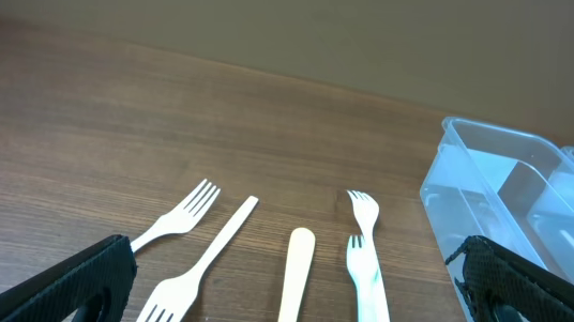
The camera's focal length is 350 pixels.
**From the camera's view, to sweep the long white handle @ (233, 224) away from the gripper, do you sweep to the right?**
No.

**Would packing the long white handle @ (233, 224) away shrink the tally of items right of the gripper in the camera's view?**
No.

